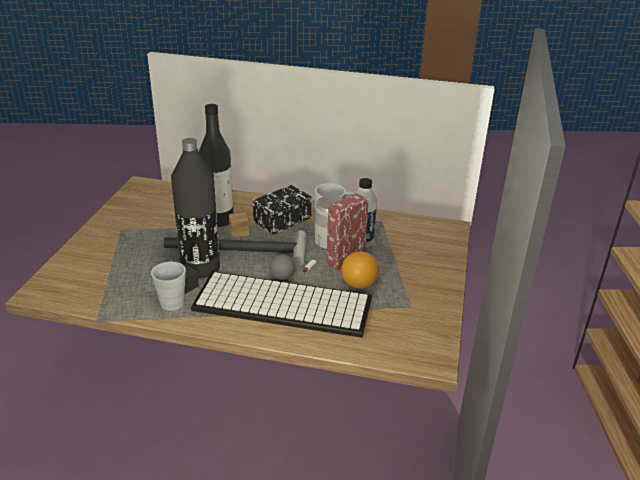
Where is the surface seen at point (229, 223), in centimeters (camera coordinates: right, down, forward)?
(-22.1, -4.0, 166.4)

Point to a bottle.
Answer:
(195,211)

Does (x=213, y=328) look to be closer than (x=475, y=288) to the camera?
Yes

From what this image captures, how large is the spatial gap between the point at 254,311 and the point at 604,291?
129.3 cm

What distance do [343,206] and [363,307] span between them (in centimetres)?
22.7

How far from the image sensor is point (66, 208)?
3.167 m

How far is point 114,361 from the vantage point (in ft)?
7.627

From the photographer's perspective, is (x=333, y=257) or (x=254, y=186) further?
(x=254, y=186)

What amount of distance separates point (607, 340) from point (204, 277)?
140.3 centimetres

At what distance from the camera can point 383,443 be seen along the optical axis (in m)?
2.057

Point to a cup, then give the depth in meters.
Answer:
[169,289], 1.366 meters

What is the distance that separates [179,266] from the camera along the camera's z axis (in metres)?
1.404

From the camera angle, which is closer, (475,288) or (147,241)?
(147,241)

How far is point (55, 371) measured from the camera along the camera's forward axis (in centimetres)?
227.8

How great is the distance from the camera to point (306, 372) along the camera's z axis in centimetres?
230.3

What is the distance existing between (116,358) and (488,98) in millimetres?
1491

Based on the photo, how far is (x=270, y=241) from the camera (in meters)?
1.589

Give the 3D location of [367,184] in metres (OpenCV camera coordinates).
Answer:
(0.108, -0.126, 1.543)

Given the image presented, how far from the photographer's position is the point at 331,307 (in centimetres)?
140.0
